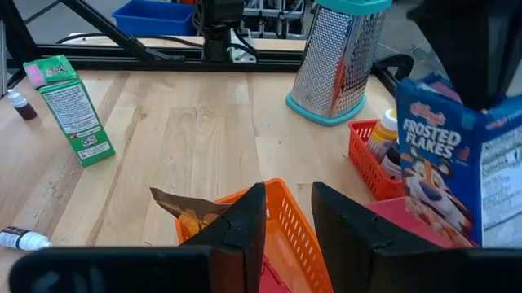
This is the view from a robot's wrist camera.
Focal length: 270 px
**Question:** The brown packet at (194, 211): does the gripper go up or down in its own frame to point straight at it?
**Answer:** Down.

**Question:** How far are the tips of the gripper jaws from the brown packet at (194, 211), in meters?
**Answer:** About 0.106 meters.

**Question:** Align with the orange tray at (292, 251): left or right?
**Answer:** Right.

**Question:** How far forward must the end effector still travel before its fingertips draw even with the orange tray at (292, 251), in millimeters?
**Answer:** About 129 millimeters.

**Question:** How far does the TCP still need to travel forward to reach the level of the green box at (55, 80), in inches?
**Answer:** About 7.6 inches.

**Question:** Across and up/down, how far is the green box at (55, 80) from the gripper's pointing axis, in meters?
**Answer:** 0.234 meters to the left and 0.025 meters up.

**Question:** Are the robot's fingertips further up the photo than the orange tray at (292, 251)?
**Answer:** Yes.

